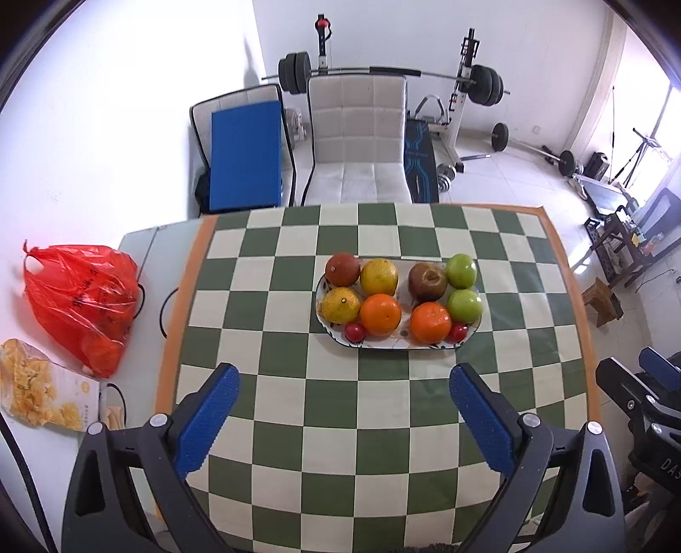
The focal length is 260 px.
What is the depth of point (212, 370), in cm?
39.0
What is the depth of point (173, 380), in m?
0.38
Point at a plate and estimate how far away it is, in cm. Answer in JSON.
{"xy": [400, 338], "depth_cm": 39.3}
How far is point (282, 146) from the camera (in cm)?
97.6
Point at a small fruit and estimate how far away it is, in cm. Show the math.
Location: (431, 321)
Edges: (411, 332), (448, 313)
Apparent size = sqrt((448 - 411)**2 + (332 - 313)**2) = 42 px
Physical size ~ 6.1 cm
Distance = focal length * physical size / apparent size = 260 * 6.1 / 42 = 37.8 cm
